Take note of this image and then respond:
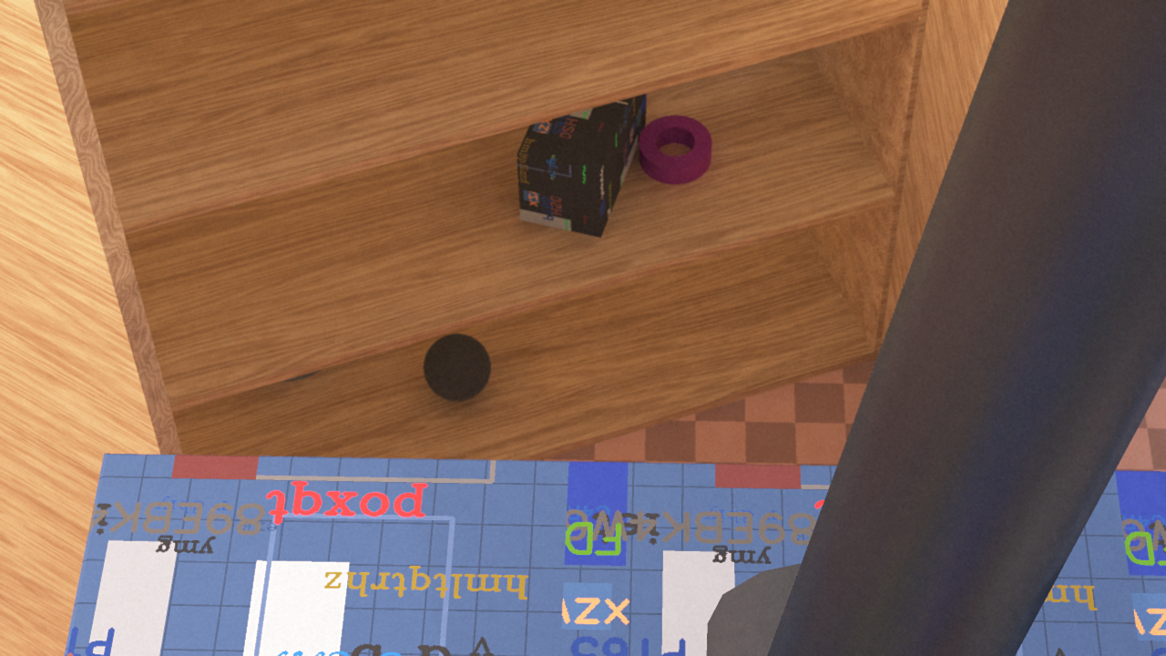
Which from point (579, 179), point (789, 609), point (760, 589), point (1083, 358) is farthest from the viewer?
point (579, 179)

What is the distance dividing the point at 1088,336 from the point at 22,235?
28.05 inches

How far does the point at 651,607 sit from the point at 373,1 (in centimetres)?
88.9

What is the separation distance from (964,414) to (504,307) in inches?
49.94

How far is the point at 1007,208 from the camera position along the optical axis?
46.0 cm

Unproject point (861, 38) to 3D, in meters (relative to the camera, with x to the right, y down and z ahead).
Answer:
(0.220, -0.228, 1.804)

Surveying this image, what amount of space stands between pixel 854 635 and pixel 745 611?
10.5 cm

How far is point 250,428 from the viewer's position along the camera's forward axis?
195.1 centimetres

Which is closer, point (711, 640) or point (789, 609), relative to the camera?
point (789, 609)

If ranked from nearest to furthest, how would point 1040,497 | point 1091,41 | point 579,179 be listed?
point 1091,41 → point 1040,497 → point 579,179

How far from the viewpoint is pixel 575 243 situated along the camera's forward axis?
1.804 m

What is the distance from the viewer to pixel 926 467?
525 millimetres

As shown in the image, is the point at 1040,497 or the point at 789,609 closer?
the point at 1040,497

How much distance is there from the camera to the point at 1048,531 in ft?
1.761

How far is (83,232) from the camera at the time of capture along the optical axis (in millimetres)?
1041

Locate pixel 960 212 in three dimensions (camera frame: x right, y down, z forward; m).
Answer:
(0.079, -0.024, 0.475)

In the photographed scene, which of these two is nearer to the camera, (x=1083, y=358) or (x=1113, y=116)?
(x=1113, y=116)

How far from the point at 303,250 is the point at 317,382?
0.679 ft

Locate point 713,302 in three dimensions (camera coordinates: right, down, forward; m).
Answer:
(0.116, -0.022, 2.028)

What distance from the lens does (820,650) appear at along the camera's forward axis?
1.978 feet

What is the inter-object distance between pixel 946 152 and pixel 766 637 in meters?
0.989

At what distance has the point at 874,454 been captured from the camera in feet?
1.776

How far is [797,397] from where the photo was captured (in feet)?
6.477
